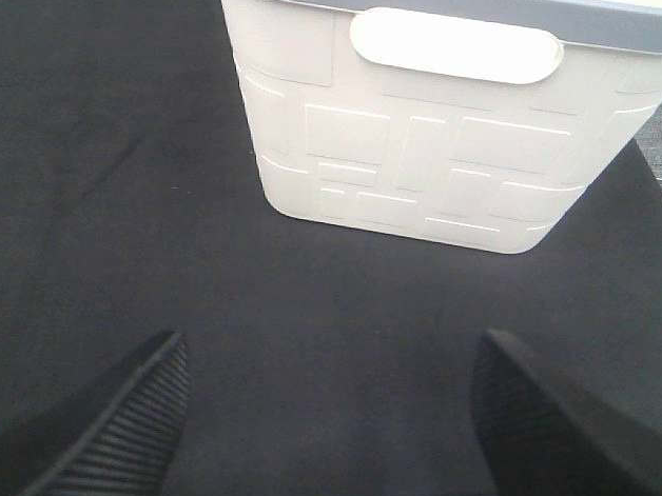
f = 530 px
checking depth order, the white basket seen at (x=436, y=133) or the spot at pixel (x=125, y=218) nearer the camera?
The nearer one is the white basket seen at (x=436, y=133).
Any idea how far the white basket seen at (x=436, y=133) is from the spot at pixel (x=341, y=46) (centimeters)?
Close to 7.4 centimetres.
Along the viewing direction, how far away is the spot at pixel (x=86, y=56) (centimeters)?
I'd say 48.4 centimetres.
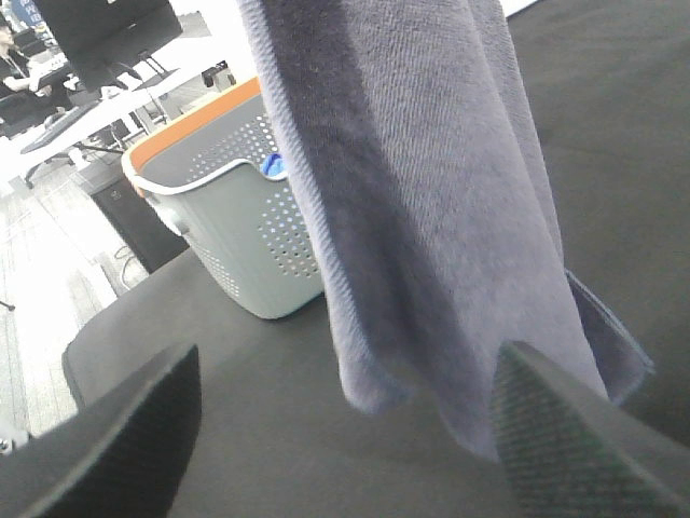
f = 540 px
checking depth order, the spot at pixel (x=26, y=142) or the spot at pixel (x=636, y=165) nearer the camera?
The nearer one is the spot at pixel (x=636, y=165).
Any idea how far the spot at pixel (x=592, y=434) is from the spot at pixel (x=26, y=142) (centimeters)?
Close to 280.8 centimetres.
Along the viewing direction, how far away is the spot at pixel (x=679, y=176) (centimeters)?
I'd say 54.7 centimetres.
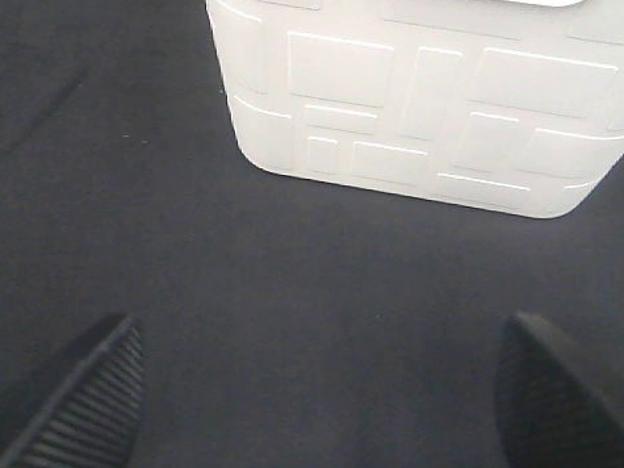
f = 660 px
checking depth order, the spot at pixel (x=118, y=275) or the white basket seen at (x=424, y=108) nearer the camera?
The nearer one is the white basket seen at (x=424, y=108).
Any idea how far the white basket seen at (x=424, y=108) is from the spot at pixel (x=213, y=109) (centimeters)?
Close to 16.3 centimetres.
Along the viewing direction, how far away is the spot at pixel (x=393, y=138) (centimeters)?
I'd say 33.7 centimetres.
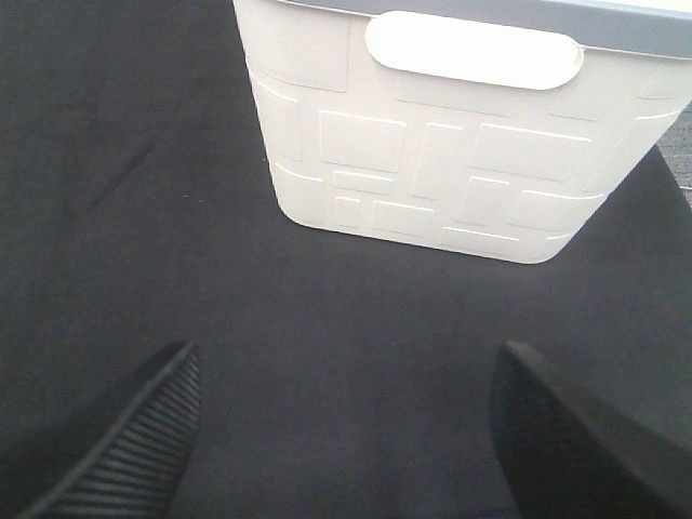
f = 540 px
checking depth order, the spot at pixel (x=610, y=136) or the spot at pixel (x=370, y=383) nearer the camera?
The nearer one is the spot at pixel (x=610, y=136).
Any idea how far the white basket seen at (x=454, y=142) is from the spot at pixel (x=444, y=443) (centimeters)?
Close to 17.1 centimetres.
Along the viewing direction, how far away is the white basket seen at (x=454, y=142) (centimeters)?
I'd say 28.7 centimetres.
